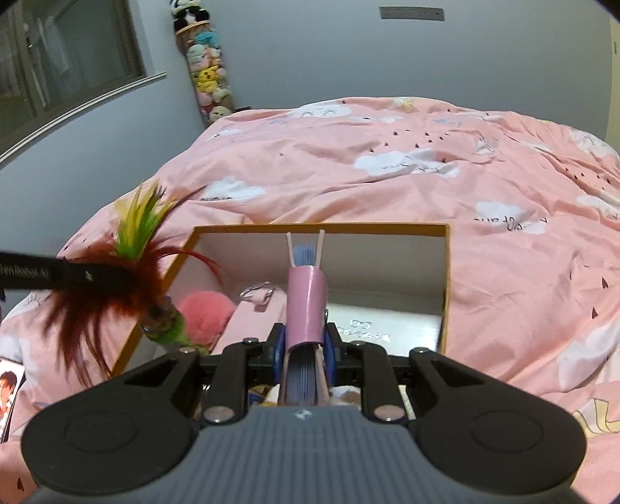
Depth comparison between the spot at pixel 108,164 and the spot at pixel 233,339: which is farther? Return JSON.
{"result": "spot at pixel 108,164"}
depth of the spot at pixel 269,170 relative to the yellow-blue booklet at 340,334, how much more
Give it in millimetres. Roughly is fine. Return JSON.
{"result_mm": null}
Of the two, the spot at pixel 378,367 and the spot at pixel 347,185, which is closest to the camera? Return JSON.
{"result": "spot at pixel 378,367"}
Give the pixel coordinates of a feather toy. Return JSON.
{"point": [136, 268]}
